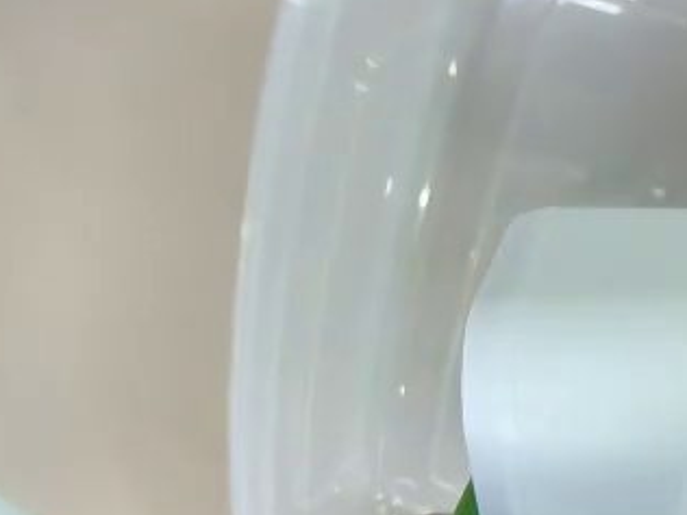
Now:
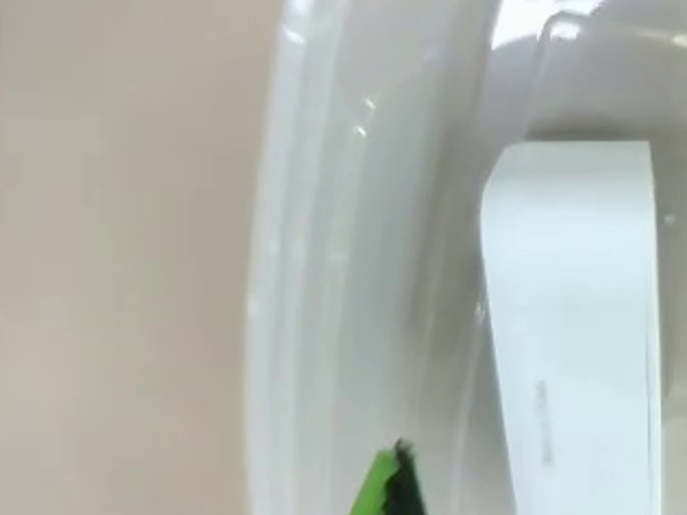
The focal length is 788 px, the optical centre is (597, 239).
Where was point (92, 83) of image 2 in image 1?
[112, 23]
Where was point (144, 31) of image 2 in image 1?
out of view
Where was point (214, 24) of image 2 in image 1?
out of view
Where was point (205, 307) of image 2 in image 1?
[210, 243]
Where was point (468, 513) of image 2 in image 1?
[449, 458]
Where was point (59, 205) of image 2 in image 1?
[76, 137]
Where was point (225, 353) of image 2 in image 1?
[226, 288]
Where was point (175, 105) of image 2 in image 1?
[191, 49]
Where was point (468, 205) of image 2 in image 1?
[466, 164]
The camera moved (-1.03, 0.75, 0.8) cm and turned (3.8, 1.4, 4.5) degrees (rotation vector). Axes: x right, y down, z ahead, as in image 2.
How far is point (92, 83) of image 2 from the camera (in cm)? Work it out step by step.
Same point in image 1: (112, 23)
Lens distortion: too large to triangulate
Estimated depth ≈ 26.8 cm
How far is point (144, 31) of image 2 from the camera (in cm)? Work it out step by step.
Same point in image 1: out of view, so can't triangulate
Estimated depth ≈ 26.0 cm
